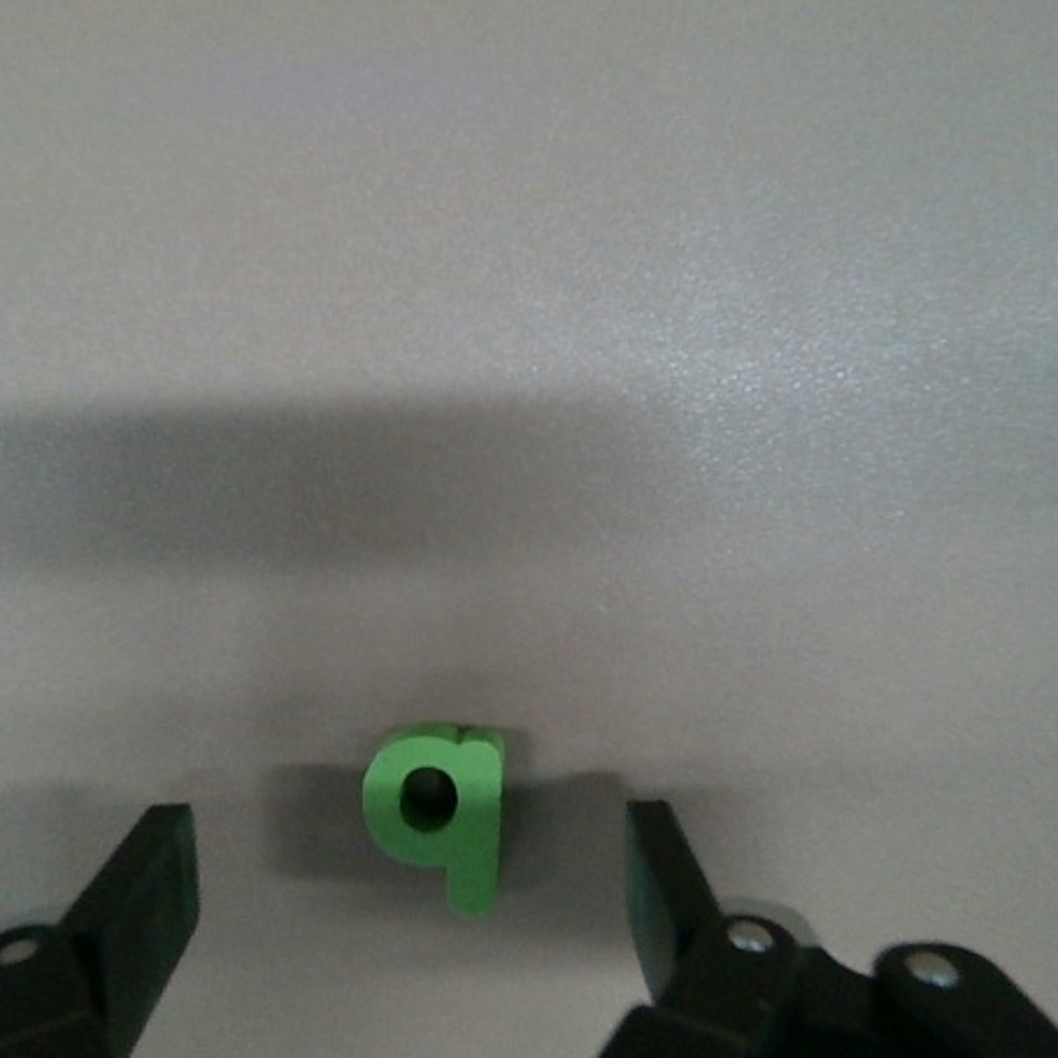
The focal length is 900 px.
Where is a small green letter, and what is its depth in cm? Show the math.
Location: (431, 789)
Endpoints: (364, 814), (498, 822)
Span in pixels = √((498 − 364)² + (822 − 814)²) = 134 px
Actual span ≈ 2.3 cm
Distance = focal length × actual span ÷ span in pixels = 900 × 2.3 ÷ 134 = 15.4 cm
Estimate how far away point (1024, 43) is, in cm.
14.8
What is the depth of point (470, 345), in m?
0.156
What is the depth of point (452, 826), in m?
0.156
